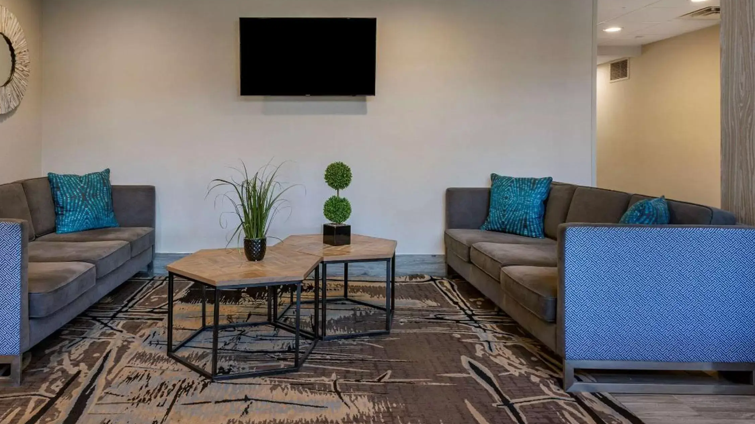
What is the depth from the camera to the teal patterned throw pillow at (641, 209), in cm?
284.4
